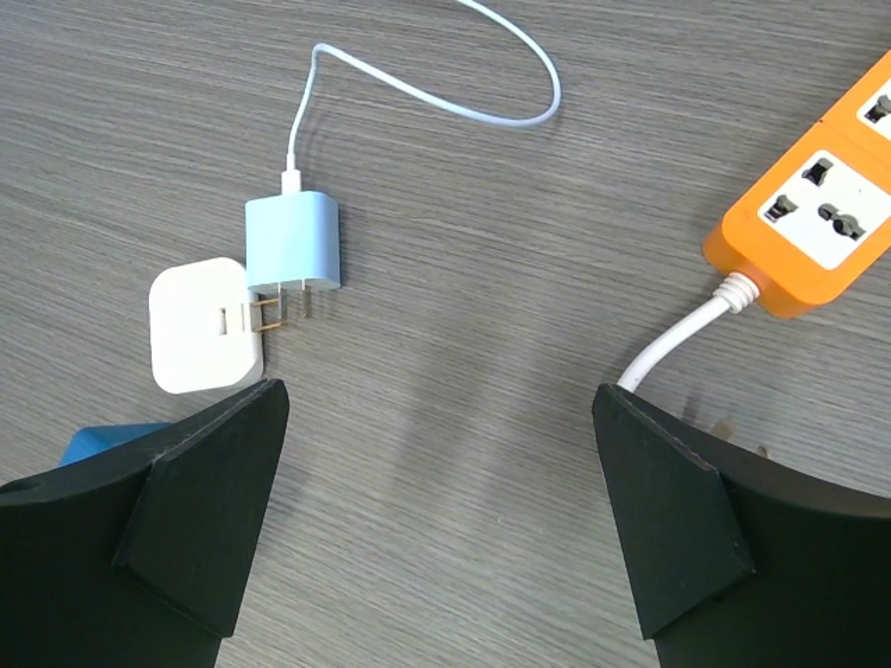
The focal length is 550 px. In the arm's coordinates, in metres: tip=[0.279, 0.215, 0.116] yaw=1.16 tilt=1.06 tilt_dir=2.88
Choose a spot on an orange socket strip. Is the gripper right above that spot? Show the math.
Orange socket strip: at (809, 228)
Spot straight below the gripper: (497, 410)
Gap right in the image ≈ 0.120 m
Gap up in the image ≈ 0.064 m
Image right, in the arm's axes = (cos(yaw), sin(yaw)) = (cos(1.16), sin(1.16)) = (0.399, 0.917)
Image up, in the arm's axes = (-sin(yaw), cos(yaw)) = (-0.917, 0.399)
Move = gap right * image right + gap up * image up = 0.120 * (0.399, 0.917) + 0.064 * (-0.917, 0.399) = (-0.011, 0.136) m
New position = tip + move = (0.279, 0.215) + (-0.011, 0.136) = (0.268, 0.351) m
Length of the move = sqrt((-0.011)^2 + 0.136^2) = 0.136 m
Lined up (within 0.02 m)? 0.136 >= 0.02, so no
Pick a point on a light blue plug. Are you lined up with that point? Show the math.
Light blue plug: at (293, 230)
Spot straight below the gripper: (497, 410)
Gap right in the image ≈ -0.089 m
Gap up in the image ≈ 0.081 m
Image right, in the arm's axes = (cos(yaw), sin(yaw)) = (cos(1.16), sin(1.16)) = (0.399, 0.917)
Image up, in the arm's axes = (-sin(yaw), cos(yaw)) = (-0.917, 0.399)
Move = gap right * image right + gap up * image up = -0.089 * (0.399, 0.917) + 0.081 * (-0.917, 0.399) = (-0.110, -0.049) m
New position = tip + move = (0.279, 0.215) + (-0.110, -0.049) = (0.169, 0.166) m
Length of the move = sqrt((-0.110)^2 + (-0.049)^2) = 0.120 m
Lined up (within 0.02 m)? 0.120 >= 0.02, so no
